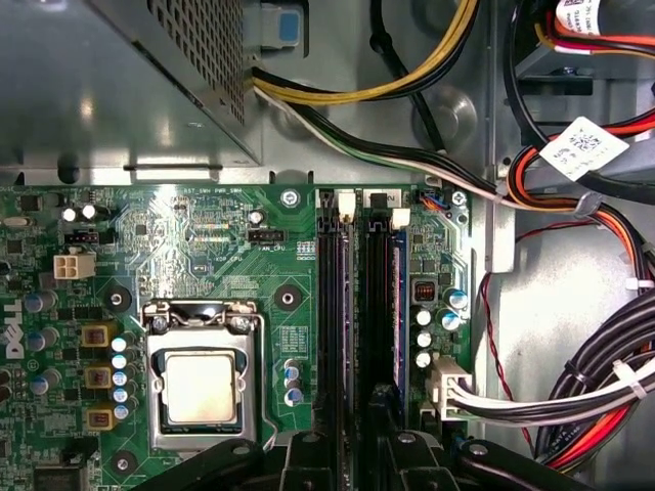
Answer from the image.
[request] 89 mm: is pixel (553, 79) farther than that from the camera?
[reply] Yes
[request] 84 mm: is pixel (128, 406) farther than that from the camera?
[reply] Yes
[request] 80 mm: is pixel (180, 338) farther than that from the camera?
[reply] Yes
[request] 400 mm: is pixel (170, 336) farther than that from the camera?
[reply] No
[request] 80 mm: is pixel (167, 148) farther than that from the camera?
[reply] Yes
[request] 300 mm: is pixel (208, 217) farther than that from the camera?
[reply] No
